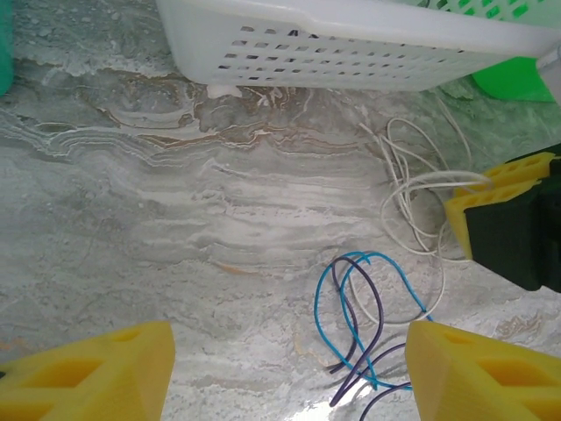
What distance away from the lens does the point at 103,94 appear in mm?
185

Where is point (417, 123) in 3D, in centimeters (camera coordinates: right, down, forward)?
(10.4, -6.9, 26.8)

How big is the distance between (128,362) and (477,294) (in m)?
0.25

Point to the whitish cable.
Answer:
[411, 188]

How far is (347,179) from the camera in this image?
0.23 metres

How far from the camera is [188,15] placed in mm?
124

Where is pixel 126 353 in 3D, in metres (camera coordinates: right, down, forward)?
(-0.033, 0.030, 0.072)

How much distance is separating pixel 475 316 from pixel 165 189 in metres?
0.22

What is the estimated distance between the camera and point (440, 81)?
9.46 inches

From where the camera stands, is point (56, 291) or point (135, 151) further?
point (135, 151)

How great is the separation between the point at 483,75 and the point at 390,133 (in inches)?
4.52

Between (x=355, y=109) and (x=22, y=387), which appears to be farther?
(x=355, y=109)

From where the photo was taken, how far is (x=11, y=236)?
0.15 metres

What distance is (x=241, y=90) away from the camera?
0.716 feet

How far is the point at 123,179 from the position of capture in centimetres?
17.8

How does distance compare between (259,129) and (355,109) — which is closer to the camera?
(259,129)

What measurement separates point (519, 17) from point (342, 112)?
0.13m

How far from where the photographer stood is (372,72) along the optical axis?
208 mm
